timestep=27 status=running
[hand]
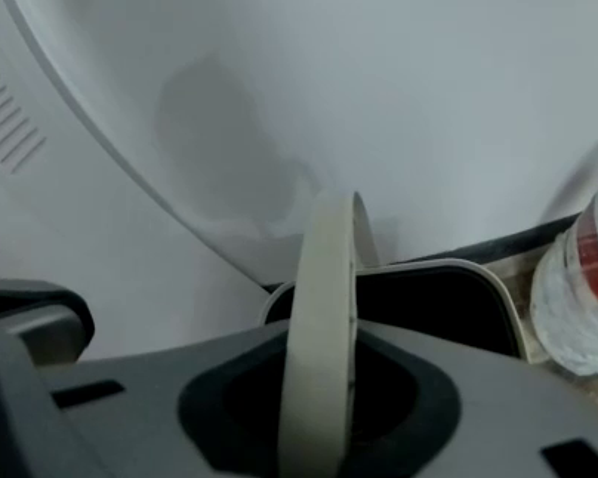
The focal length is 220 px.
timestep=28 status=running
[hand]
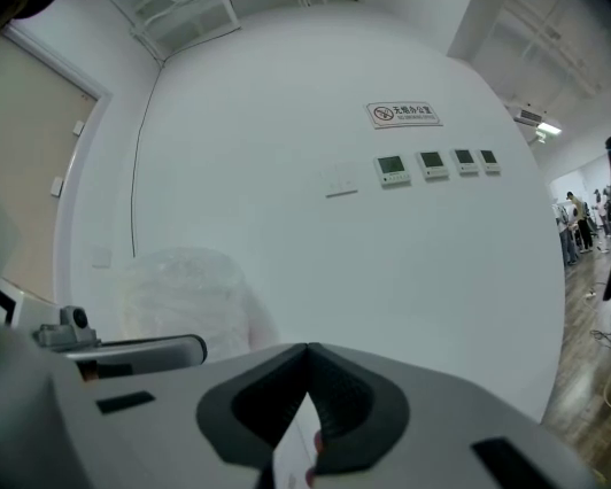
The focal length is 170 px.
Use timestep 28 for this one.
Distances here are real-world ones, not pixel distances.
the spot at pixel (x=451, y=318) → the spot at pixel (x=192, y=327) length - 0.60 m
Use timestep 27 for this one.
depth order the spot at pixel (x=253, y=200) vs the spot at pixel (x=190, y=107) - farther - The spot at pixel (x=253, y=200)
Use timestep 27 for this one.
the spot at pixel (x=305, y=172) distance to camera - 0.25 m
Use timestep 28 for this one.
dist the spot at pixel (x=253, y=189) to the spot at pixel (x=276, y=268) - 0.24 m
